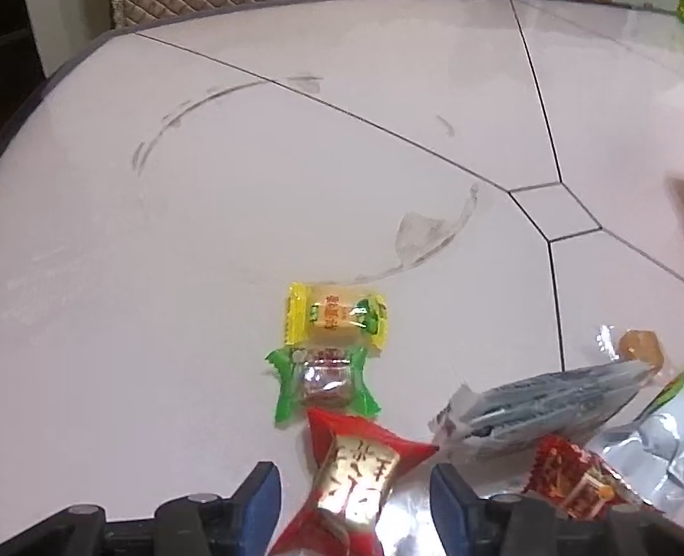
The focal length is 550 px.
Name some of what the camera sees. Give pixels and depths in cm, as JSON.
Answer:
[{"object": "glossy desk", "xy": [225, 186], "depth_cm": 31.0}, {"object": "red-and-gold candy", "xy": [353, 501], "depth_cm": 16.3}]

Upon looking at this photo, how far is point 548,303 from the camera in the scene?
10.36 inches

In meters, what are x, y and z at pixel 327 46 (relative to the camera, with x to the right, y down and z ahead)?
(-0.014, -0.200, 0.441)

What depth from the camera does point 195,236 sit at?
283mm

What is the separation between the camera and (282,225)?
29.0cm

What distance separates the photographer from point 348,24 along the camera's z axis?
47.7cm

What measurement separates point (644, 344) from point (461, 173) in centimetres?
15.4

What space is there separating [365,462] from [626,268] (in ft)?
0.670

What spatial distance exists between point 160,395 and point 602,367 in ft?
0.591

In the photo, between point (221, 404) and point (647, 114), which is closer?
point (221, 404)

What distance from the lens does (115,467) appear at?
0.198 metres

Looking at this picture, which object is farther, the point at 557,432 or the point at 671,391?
the point at 671,391

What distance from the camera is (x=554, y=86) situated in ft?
1.395

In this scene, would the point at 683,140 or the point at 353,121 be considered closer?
the point at 353,121

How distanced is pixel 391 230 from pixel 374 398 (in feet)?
0.335

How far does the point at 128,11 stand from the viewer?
93.3cm

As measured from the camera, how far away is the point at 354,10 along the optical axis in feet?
1.654

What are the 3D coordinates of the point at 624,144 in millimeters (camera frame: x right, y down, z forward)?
(217, -109, 376)
